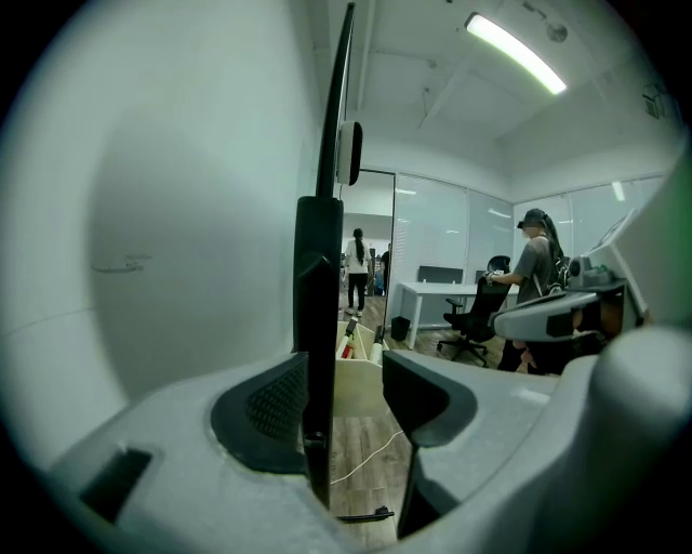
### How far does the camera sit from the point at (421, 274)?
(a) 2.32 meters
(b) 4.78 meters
a

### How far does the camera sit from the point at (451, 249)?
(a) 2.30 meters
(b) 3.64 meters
a

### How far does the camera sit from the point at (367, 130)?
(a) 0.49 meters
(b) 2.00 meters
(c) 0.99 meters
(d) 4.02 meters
b

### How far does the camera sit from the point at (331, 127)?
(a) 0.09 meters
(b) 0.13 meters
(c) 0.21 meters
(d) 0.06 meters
b

